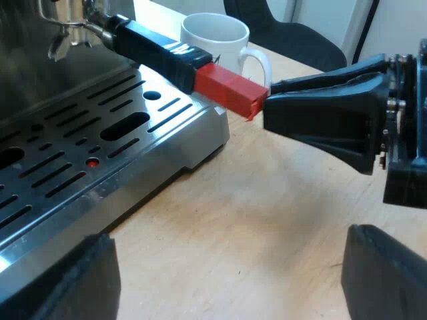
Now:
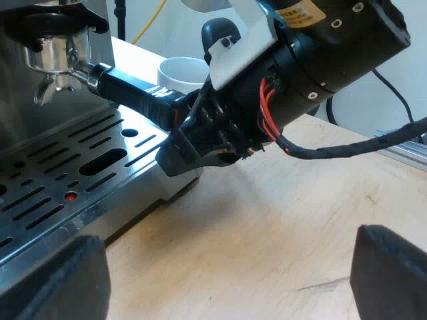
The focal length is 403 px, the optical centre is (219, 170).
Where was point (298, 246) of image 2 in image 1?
[331, 219]
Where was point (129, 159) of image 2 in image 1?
[152, 123]
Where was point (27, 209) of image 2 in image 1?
[46, 176]
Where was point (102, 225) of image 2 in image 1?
[124, 195]
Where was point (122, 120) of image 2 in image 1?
[143, 81]
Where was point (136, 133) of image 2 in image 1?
[159, 96]
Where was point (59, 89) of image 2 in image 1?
[74, 44]
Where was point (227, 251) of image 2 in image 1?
[255, 223]
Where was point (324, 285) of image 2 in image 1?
hidden
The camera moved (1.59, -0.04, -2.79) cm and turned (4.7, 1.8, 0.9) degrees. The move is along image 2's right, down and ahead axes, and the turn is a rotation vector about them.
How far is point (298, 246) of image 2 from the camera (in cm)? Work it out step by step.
Same point in image 1: (331, 219)
Lens distortion: small
Without the rotation = (331, 219) rotated by (-4.7, -1.8, -0.9) degrees = (320, 251)
Disparity in x = 320 - 298 = 22 px
Pixels from centre = 320 - 219 = 101 px
Depth = (focal length × move right - pixels from centre × move ahead) / disparity = (403 × 1.59 - 101 × (-2.79)) / 22 = (640.77 - (-281.79)) / 22 = 922.56 / 22 = 41.9 cm
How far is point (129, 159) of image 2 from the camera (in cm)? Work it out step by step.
Same point in image 1: (152, 123)
Lens distortion: small
Without the rotation = (152, 123) rotated by (-4.7, -1.8, -0.9) degrees = (139, 157)
Disparity in x = 139 - 129 = 10 px
Pixels from centre = 139 - 219 = -80 px
Depth = (focal length × move right - pixels from centre × move ahead) / disparity = (403 × 1.59 - (-80) × (-2.79)) / 10 = (640.77 - 223.2) / 10 = 417.57 / 10 = 41.8 cm
